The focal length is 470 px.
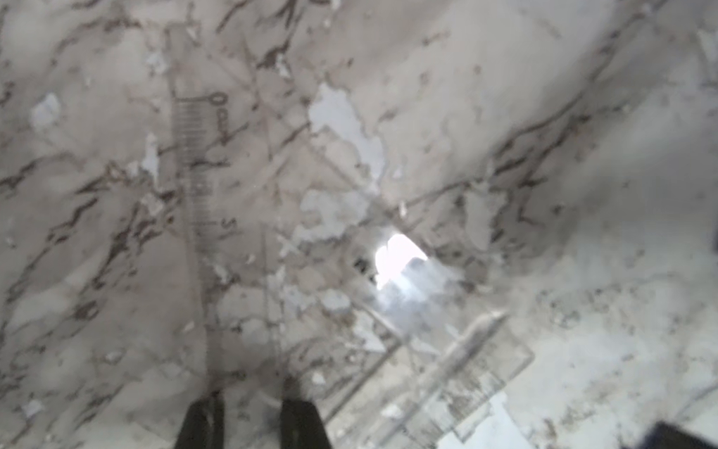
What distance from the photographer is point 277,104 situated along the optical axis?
0.074 m

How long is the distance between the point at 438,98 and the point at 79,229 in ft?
0.208

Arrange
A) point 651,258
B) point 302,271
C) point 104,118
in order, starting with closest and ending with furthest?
point 104,118 → point 302,271 → point 651,258

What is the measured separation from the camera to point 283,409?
3.73 inches

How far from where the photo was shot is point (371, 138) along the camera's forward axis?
0.267ft

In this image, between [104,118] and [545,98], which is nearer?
[104,118]

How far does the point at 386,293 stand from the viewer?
0.313ft

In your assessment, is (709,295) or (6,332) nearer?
(6,332)

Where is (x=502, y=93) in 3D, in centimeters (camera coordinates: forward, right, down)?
(8.6, 2.3, -2.1)

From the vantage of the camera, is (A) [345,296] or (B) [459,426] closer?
(A) [345,296]

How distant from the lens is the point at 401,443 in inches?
4.44

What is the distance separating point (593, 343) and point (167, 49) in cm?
10.1

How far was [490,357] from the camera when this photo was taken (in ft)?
0.360

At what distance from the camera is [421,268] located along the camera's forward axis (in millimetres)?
96

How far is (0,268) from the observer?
0.230ft

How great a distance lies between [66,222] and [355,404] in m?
0.066

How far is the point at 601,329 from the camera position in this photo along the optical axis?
11.5cm

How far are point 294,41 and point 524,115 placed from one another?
42 mm

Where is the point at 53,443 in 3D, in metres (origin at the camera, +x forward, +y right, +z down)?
(0.087, -0.060, 0.040)

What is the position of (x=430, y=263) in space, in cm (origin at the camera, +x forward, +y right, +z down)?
(9.6, 1.2, 0.6)

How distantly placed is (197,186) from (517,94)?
5.6cm

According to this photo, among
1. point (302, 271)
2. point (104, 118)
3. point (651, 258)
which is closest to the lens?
point (104, 118)

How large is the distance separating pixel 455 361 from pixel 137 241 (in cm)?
6.7
